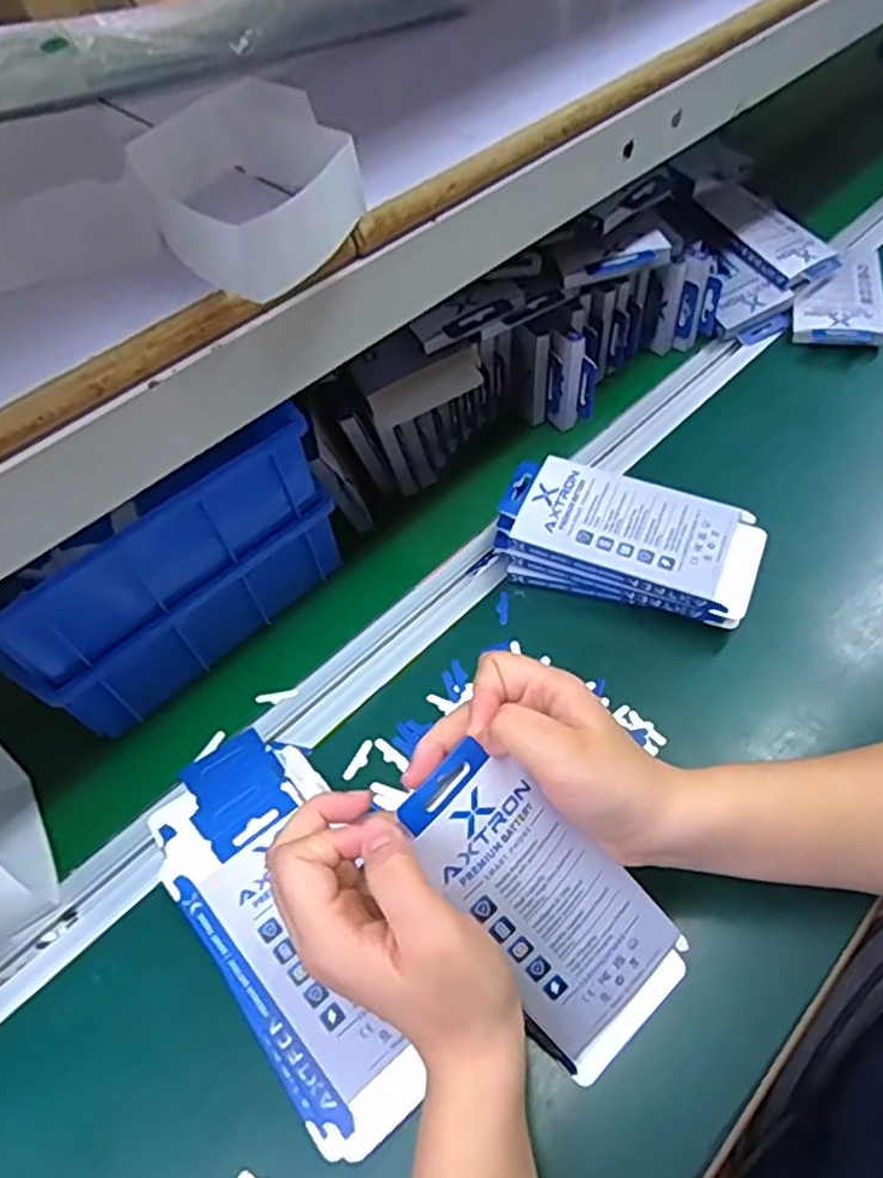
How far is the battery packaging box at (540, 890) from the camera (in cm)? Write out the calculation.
Edge pixels: (419, 785), (645, 1022)
Actual span ≈ 14.9 cm
Span in the image = √((645 − 419)² + (1022 − 785)²) = 327 px
Focal length ≈ 750 px
Depth = focal length × actual span / span in the image = 750 × 14.9 / 327 = 34.2 cm
